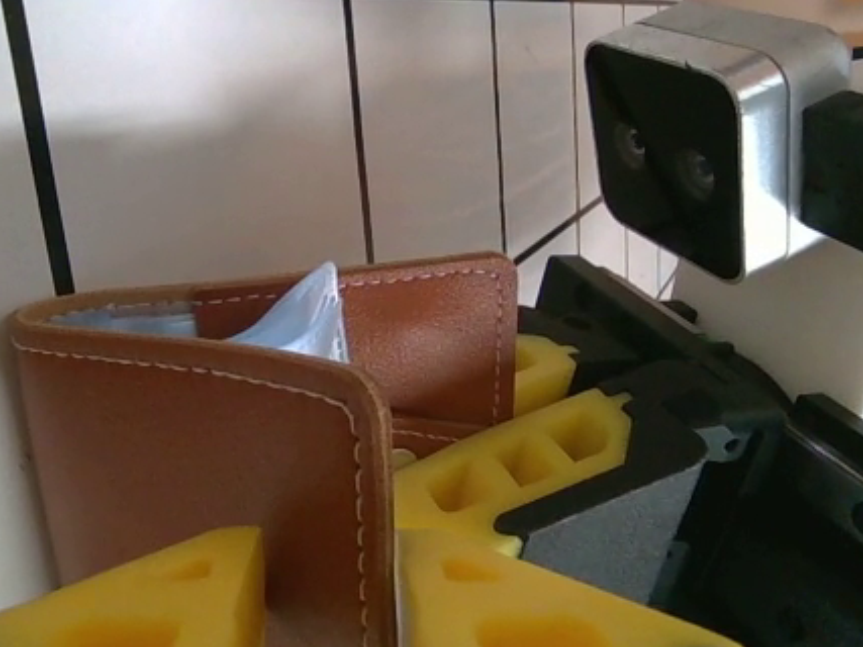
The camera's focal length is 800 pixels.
To get the tool pointing straight at the brown card holder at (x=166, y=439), which way do I go and by how much? Measure in centimeters. Just the number. Use signs: + is left and up.

[2.0, 1.1]

How far forward must the end effector still travel before its fingertips come level with the brown card holder? Measure in centimeters. Just the number.

0.9

